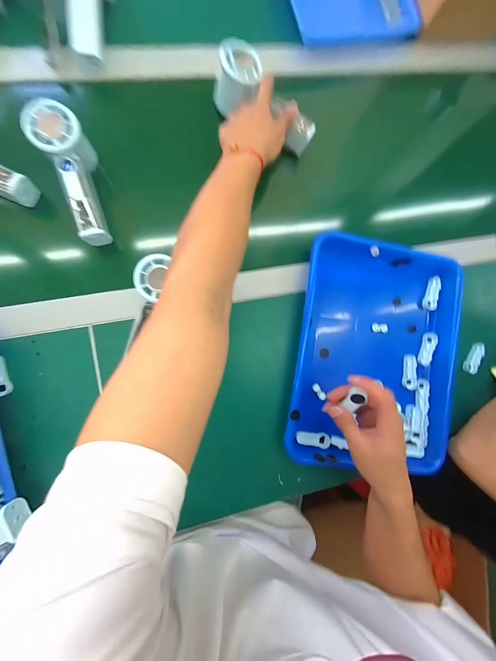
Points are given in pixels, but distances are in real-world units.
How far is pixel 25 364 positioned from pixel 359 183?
4.360 ft

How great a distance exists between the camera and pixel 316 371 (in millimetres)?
366

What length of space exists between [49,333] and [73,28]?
1.291 feet

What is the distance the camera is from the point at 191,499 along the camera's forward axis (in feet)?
1.152

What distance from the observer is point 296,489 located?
14.12 inches

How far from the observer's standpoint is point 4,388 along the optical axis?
30.7 centimetres

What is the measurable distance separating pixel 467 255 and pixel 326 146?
0.899 metres

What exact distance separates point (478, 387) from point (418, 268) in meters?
0.219

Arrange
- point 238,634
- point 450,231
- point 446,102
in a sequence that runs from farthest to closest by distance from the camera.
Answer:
point 450,231
point 446,102
point 238,634

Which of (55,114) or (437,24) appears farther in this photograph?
(437,24)

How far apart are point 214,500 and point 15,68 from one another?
734 millimetres

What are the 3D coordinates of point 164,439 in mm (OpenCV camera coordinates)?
(-49, 65, 145)

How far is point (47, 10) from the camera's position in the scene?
321mm

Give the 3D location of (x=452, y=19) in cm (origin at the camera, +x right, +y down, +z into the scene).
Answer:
(31.2, -47.6, 37.3)

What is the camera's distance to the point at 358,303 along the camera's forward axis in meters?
0.383

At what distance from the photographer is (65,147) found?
0.289m

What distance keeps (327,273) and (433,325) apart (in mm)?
194

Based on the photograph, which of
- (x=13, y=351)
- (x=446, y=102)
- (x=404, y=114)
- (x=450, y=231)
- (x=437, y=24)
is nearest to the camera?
(x=13, y=351)

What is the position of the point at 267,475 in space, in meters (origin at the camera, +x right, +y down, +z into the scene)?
(0.030, 0.220, 0.370)

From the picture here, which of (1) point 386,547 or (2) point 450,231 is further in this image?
(2) point 450,231

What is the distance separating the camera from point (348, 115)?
0.925 m

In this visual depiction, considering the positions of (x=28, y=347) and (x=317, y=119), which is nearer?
(x=28, y=347)

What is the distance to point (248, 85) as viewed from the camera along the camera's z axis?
1.039 ft
